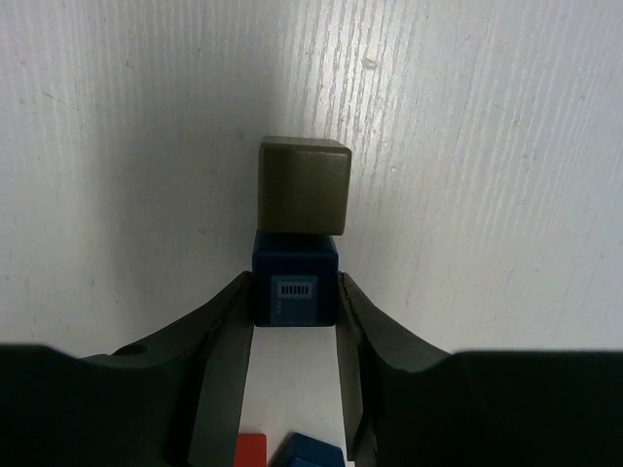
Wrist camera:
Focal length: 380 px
- fingertips to the green block at <304, 172> (millimetres): 48
- the red block at <251, 445> depth (millimetres): 184
- camera-to-long dark blue block at <295, 265> distance (millimetres): 131
